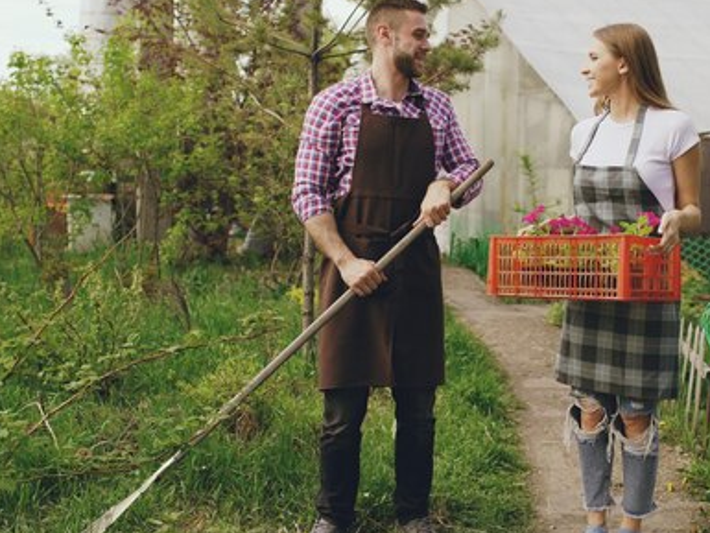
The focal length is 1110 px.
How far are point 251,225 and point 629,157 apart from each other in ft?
15.6

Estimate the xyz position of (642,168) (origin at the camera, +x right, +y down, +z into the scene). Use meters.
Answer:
(0.87, -0.29, 3.29)

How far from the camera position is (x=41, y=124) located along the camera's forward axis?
7165 millimetres

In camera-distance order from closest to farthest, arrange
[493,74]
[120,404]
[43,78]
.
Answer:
[120,404], [43,78], [493,74]

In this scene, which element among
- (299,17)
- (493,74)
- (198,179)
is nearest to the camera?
(299,17)

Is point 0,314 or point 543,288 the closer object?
point 543,288

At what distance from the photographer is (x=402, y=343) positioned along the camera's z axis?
361 cm

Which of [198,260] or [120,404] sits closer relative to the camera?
[120,404]

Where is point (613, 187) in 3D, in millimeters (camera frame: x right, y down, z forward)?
(791, -243, 3356)

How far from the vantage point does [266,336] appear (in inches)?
230

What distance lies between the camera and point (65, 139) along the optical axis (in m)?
7.18

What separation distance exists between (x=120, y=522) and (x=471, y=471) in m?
1.41

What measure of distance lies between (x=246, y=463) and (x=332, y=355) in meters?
0.80

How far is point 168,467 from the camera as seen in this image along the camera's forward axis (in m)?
3.96

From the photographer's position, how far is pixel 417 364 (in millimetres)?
3625

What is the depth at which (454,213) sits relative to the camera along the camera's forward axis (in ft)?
48.8

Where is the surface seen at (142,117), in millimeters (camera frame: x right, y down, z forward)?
(-1390, -981, 7353)

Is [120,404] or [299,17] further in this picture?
[299,17]

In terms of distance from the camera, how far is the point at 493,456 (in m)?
4.66

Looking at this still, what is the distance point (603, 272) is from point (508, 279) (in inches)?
13.3

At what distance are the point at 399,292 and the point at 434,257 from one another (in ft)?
0.64

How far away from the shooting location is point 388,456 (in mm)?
4353

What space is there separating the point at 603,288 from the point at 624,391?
392 millimetres
